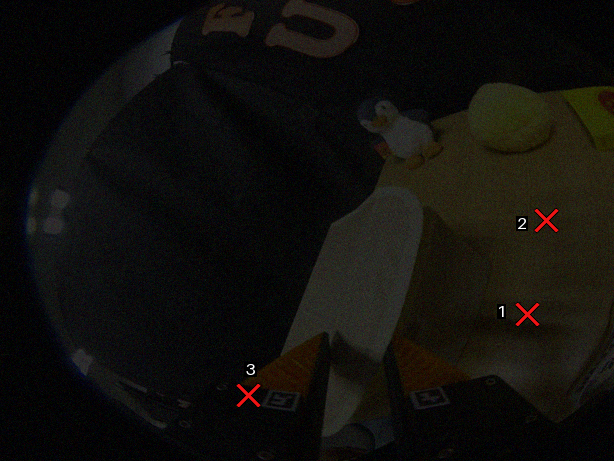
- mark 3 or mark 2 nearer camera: Mark 3
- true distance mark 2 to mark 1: 16.3 cm
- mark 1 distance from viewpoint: 16.2 cm
